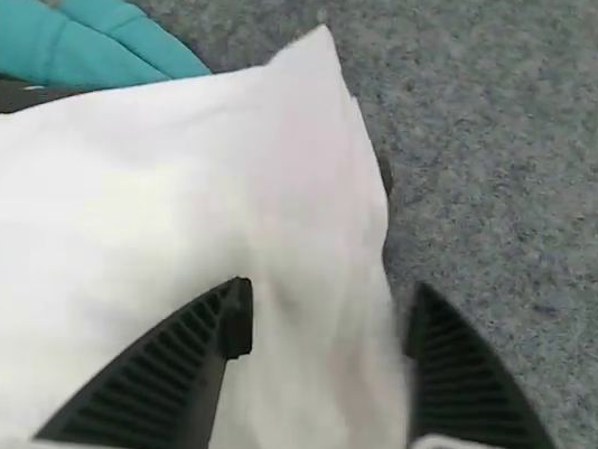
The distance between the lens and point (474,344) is 10.4 cm.
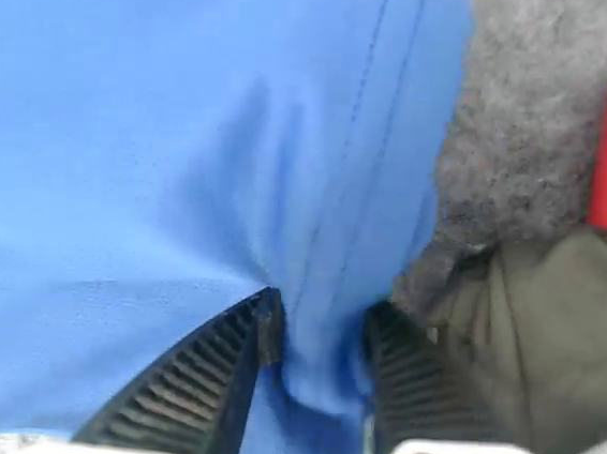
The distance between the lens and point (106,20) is 11.7 cm.
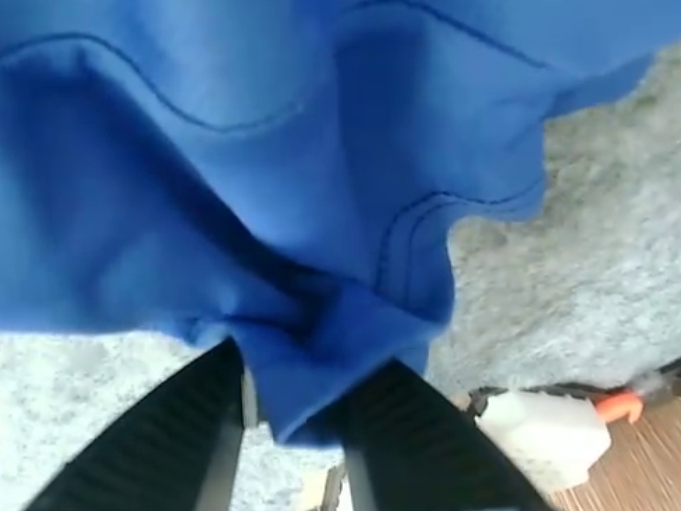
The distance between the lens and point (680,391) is 26.5 cm.
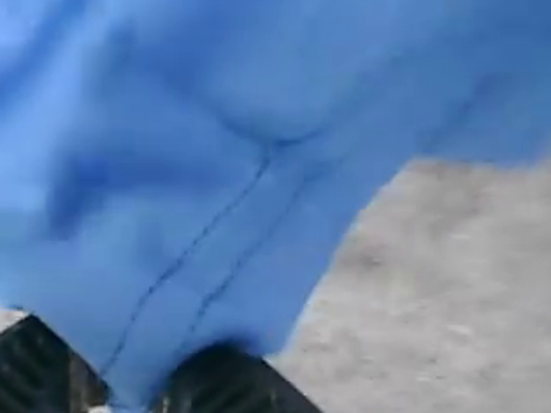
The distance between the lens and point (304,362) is 18.3 cm.
